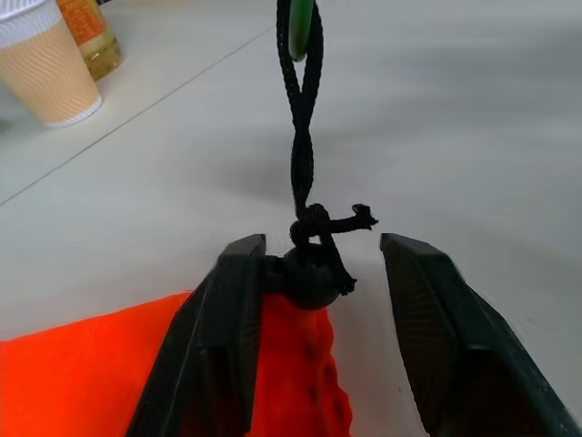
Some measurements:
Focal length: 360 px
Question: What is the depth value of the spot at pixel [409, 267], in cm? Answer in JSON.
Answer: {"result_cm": 8.2}

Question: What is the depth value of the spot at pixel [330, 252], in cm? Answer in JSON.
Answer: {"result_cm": 9.4}

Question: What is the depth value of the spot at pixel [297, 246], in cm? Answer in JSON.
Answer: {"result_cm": 9.5}

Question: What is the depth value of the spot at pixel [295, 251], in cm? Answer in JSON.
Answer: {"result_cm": 9.5}

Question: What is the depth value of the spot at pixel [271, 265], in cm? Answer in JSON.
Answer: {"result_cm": 9.9}

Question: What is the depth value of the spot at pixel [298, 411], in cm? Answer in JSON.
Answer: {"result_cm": 9.8}

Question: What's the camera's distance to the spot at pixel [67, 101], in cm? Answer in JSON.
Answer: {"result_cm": 29.3}

